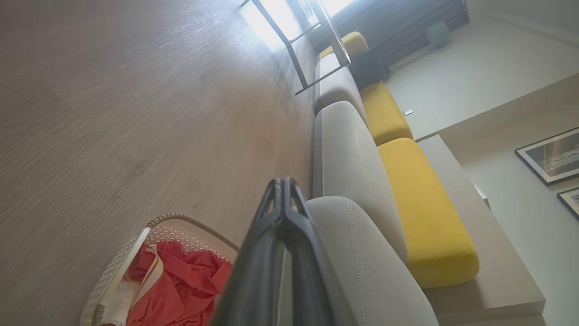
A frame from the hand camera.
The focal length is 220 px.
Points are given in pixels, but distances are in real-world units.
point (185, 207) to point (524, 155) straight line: 2.91 m
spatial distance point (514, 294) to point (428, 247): 0.57 m
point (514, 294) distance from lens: 1.20 m
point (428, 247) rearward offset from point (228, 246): 0.80 m
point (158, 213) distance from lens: 0.52 m
